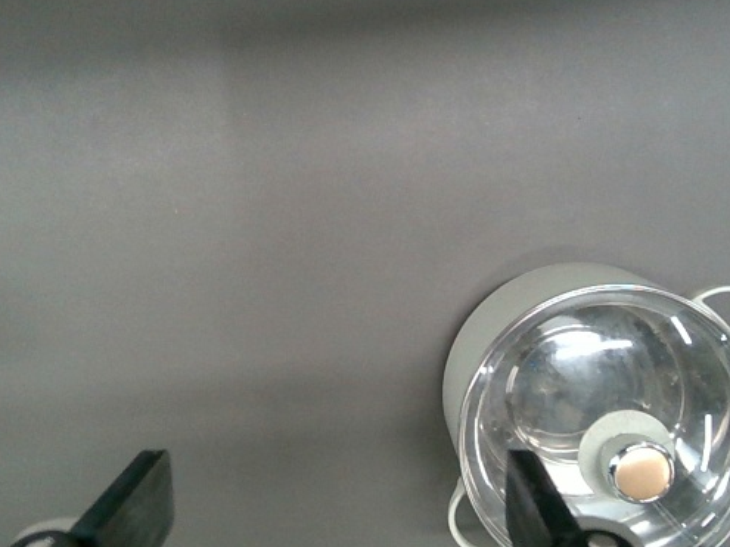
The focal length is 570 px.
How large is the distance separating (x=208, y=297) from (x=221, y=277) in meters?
0.02

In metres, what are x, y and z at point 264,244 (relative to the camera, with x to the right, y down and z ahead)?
(-0.100, -0.030, 0.570)

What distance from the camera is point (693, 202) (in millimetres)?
548

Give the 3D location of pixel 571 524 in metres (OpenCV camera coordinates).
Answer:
(0.042, 0.051, 0.116)

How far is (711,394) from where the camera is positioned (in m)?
0.49

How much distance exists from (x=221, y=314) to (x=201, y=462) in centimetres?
15.9

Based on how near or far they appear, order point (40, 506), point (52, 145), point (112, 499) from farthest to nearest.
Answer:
point (40, 506) > point (52, 145) > point (112, 499)

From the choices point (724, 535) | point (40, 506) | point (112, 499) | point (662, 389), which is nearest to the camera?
point (112, 499)

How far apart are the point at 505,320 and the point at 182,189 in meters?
0.34

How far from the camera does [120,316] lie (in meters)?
0.58

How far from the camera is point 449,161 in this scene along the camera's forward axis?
554mm

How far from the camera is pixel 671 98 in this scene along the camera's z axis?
0.54 meters

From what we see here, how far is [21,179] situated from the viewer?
0.57m

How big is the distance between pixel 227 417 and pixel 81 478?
0.17 m

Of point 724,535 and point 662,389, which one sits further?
point 662,389

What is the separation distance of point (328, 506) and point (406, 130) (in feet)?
1.29

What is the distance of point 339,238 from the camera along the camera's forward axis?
0.57 meters

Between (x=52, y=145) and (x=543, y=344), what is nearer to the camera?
(x=543, y=344)

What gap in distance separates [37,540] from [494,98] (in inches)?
20.68

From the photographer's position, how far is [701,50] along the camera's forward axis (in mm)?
533

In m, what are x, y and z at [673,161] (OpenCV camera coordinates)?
(0.297, -0.108, 0.545)

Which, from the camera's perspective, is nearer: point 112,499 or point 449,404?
point 112,499

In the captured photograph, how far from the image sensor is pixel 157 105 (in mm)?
560
